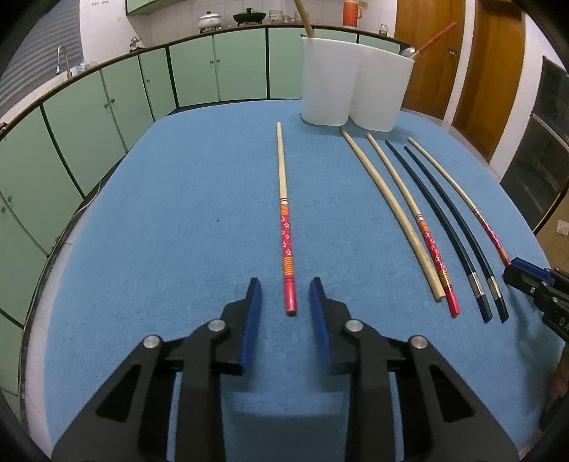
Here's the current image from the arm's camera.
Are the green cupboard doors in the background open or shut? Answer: The green cupboard doors are shut.
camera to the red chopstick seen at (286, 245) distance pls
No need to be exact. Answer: Around 6 in.
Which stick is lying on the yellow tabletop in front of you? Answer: The tabletop isn't yellow but blue, and several thin sticks are lying on it.
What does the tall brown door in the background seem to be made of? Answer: It seems to be made of wood.
